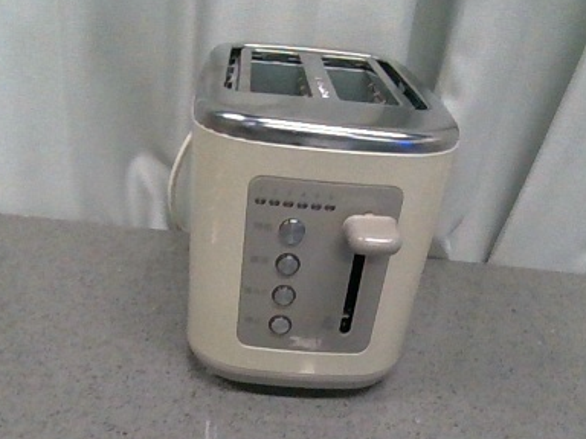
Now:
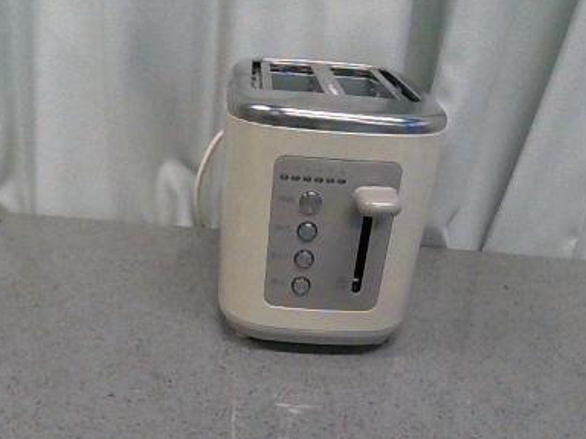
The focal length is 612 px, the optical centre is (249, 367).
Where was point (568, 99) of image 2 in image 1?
out of view
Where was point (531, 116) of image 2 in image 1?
[549, 116]
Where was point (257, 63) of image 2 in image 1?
[237, 50]
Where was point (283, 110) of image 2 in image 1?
[260, 121]
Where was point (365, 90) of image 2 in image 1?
[361, 87]
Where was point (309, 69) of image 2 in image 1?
[297, 58]
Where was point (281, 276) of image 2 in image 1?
[257, 314]
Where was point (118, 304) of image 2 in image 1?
[73, 328]
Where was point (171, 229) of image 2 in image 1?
[142, 233]
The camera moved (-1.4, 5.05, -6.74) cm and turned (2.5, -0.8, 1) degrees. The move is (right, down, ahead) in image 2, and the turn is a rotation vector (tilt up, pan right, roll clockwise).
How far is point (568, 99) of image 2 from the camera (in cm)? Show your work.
Match in image 1: out of view, so can't triangulate
Depth ≈ 59.1 cm
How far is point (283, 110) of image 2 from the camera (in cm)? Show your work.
Match in image 1: (260, 121)
Lens distortion: small
Without the rotation = (260, 121) rotated by (-2.5, 0.8, -1) degrees = (264, 151)
Disparity in y = 151 - 110 = 41 px
Pixels from centre = 151 - 367 = -216 px
Depth = (focal length × move down - pixels from centre × move ahead) / disparity = (612 × 5.05 - (-216) × (-6.74)) / 41 = (3090.6 - 1455.84) / 41 = 1634.76 / 41 = 39.9 cm
